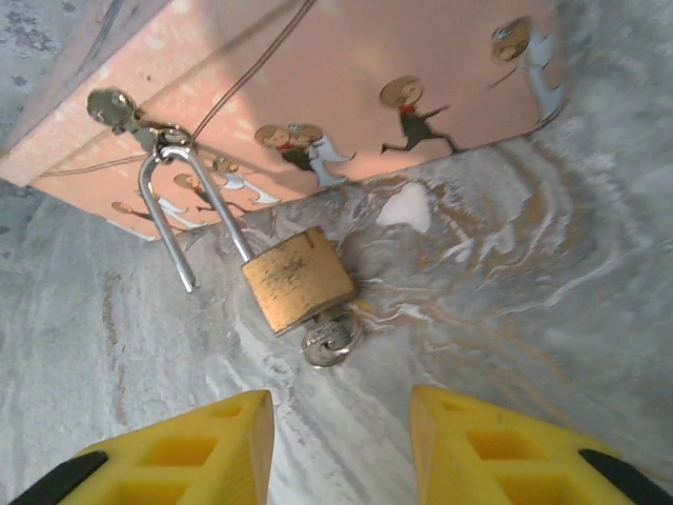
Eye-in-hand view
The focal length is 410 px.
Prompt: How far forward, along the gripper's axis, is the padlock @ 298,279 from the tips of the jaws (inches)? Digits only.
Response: 1.7

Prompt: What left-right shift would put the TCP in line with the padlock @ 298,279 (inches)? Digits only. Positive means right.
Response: -0.5

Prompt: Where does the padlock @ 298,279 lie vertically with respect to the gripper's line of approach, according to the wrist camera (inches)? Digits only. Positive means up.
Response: +0.4

